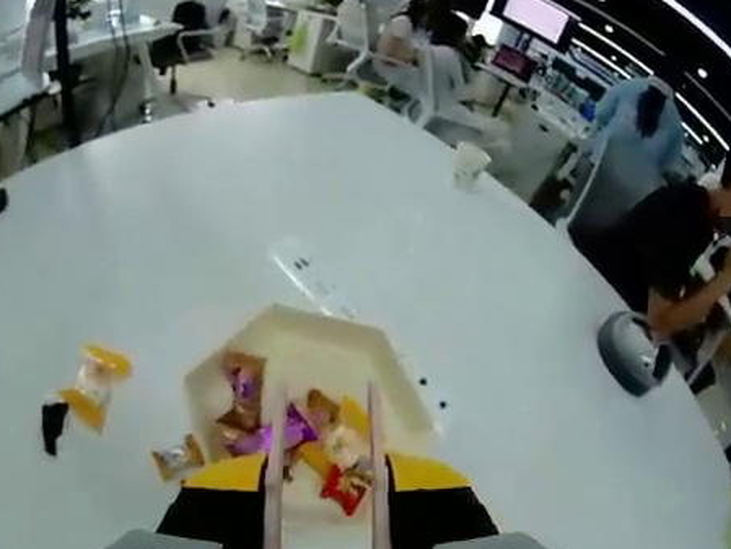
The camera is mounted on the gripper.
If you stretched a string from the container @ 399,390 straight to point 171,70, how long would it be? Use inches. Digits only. 98.6
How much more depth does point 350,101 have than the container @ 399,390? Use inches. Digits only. 21.7
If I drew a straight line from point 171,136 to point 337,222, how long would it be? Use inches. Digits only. 14.7
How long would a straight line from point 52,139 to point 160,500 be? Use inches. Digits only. 108.2
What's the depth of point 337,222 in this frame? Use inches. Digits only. 19.3
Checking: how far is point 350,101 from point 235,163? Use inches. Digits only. 19.3
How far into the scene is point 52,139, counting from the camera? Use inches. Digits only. 61.9
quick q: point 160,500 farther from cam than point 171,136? no
